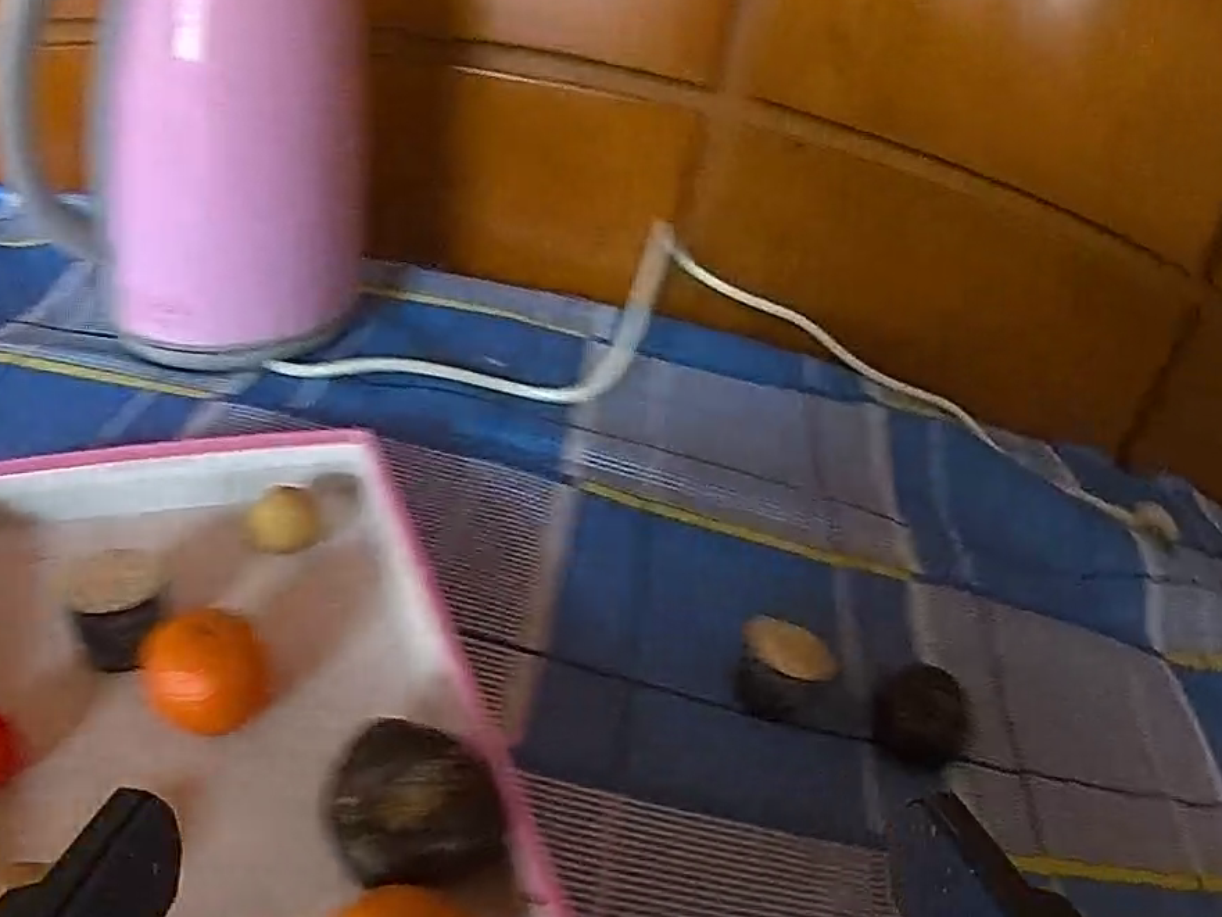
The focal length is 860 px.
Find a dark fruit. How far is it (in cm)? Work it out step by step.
Position in the image: (412, 806)
Opposite edges: (326, 803), (499, 799)
Size in pixels = √((499 − 326)² + (803 − 799)²) = 173 px
Real size ≈ 4.5 cm
Distance from the camera = focal length × real size / size in pixels = 860 × 4.5 / 173 = 22.4 cm
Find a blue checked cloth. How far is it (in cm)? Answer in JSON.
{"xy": [1214, 731], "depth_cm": 32.8}
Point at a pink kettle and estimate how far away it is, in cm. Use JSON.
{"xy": [219, 230], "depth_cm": 36.5}
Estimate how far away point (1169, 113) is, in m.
0.393
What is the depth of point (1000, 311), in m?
0.506
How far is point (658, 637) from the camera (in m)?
0.315
